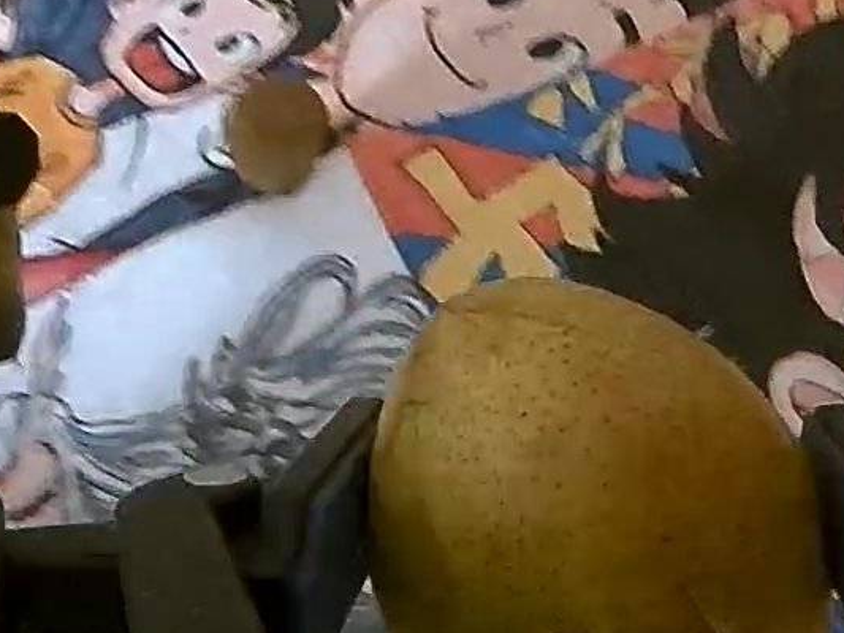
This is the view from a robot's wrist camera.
Q: To place a cup beside the small brown fruit near column 277, row 138 on the side away from the cartoon drawings, should it go right or left of the small brown fruit near column 277, row 138 in the image? Answer in JSON.
A: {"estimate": "left"}
Q: Would `dist(the small brown fruit near column 277, row 138) > dist(the yellow-green pear)` evaluate to true, with dist measured from the camera? Answer in JSON.
A: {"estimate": "yes"}
Q: Splitting the picture with one vertical line so the small brown fruit near column 277, row 138 and the cartoon drawings land on different sides, which side gets the small brown fruit near column 277, row 138: left or right? Answer in JSON.
A: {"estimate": "left"}
Q: If the image centre were the origin and the x-axis pointed left, would the yellow-green pear's x value be positive or negative? Answer in JSON.
A: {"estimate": "negative"}
Q: Which of the yellow-green pear or the small brown fruit near column 277, row 138 leaves more empty space between itself and the bottom of the image? Answer in JSON.
A: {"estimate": "the small brown fruit"}
Q: Should the camera pan left to bring the yellow-green pear to the centre of the shot? Answer in JSON.
A: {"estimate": "no"}
